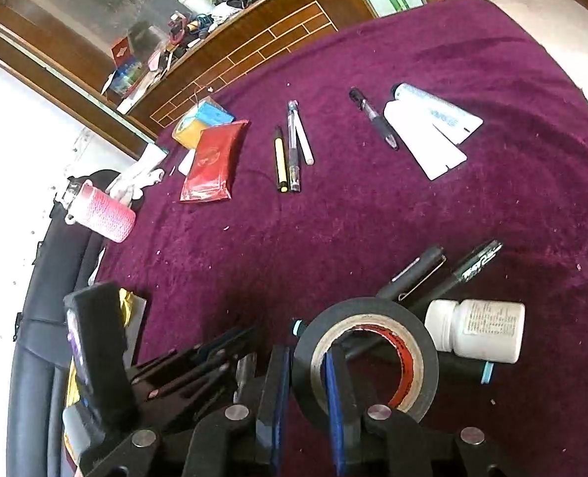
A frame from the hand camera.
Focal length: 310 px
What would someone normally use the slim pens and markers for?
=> Writing or drawing
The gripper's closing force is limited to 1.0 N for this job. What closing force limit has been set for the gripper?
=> 1.0 N
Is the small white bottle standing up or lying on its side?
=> Lying on its side
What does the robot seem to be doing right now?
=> It seems to be reaching for or gripping the roll of tape.
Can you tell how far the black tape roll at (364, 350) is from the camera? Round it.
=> 7 inches
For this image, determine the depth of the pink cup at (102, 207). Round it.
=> 21 inches
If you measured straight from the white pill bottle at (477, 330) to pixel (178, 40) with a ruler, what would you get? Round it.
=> 54 inches
